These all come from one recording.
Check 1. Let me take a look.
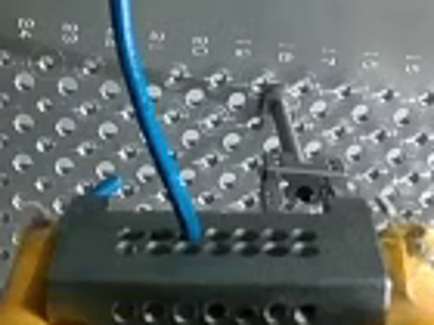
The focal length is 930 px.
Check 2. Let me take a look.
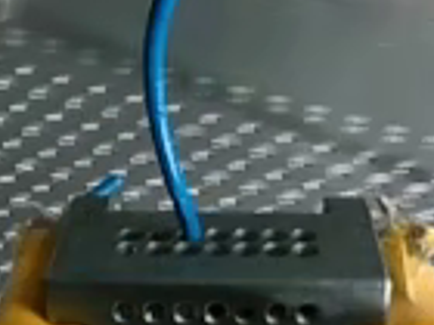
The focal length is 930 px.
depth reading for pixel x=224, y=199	483 mm
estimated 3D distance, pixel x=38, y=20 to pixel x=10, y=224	114 mm
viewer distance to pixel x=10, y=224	507 mm
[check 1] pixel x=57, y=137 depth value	444 mm
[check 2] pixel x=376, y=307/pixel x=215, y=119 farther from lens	pixel x=215, y=119
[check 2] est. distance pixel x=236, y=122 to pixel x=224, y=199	42 mm
